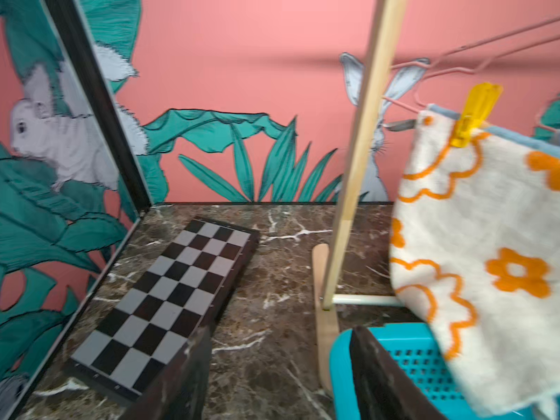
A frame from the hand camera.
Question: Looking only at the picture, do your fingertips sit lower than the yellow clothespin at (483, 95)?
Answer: Yes.

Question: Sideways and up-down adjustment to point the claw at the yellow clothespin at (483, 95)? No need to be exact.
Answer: Right by 0.20 m / up by 0.07 m.

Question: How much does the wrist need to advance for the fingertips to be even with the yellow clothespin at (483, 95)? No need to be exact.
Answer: 0.19 m.

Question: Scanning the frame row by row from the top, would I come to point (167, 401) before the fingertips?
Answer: No.

